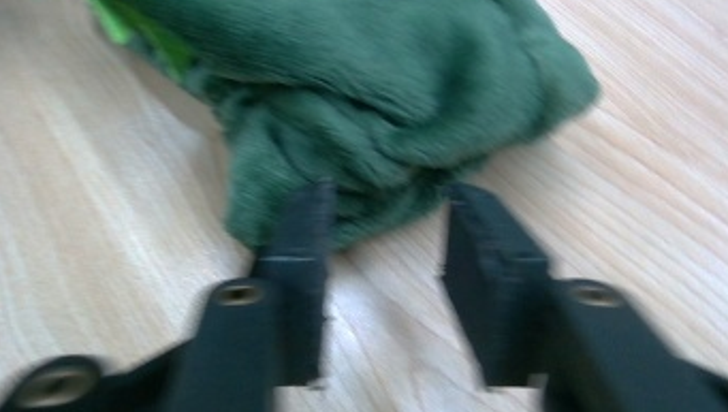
Quick one: the spot at pixel (103, 410) nearer the lens than the spot at pixel (688, 35)? (yes/no) yes
The spot at pixel (688, 35) from the spot at pixel (400, 77), distance in cm? A rough figure will do. approximately 18 cm
Which one is less deep in the scene, the spot at pixel (613, 227) or the spot at pixel (494, 48)? the spot at pixel (494, 48)
What distance separates the spot at pixel (494, 48) from the spot at pixel (487, 131) in cm? A rough figure will do. approximately 2 cm
Which is closer: the spot at pixel (400, 77), the spot at pixel (513, 210)? the spot at pixel (400, 77)
